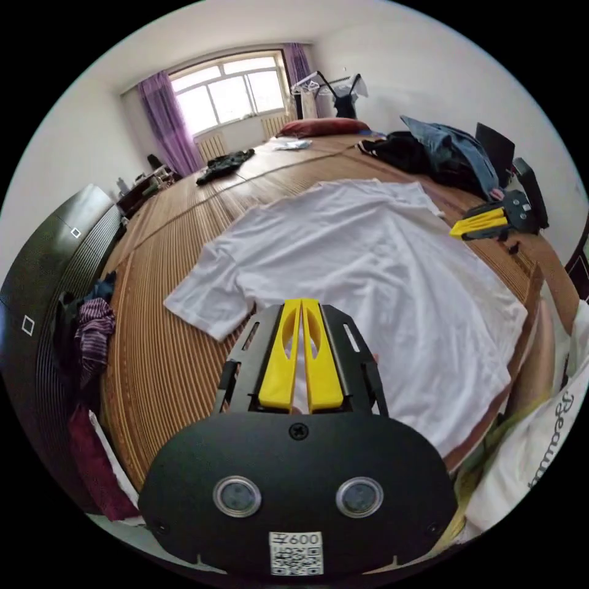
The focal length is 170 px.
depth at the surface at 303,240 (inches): 18
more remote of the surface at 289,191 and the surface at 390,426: surface at 289,191
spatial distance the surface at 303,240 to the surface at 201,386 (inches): 17
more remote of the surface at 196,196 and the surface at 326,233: surface at 196,196
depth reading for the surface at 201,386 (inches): 12
